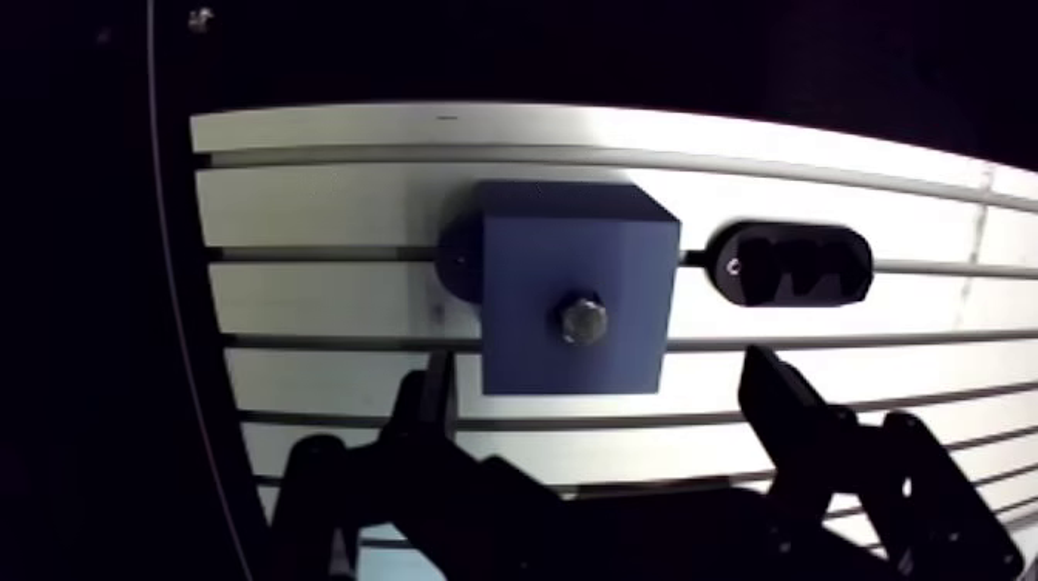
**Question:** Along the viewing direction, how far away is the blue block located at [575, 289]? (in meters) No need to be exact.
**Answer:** 0.22

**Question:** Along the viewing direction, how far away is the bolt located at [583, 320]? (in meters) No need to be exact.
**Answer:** 0.22

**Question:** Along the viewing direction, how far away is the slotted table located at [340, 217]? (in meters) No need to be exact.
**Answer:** 0.28

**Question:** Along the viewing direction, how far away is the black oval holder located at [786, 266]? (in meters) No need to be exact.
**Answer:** 0.26

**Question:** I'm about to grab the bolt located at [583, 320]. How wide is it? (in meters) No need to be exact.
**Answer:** 0.02

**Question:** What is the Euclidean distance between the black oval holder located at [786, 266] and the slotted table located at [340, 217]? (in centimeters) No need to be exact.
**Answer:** 22

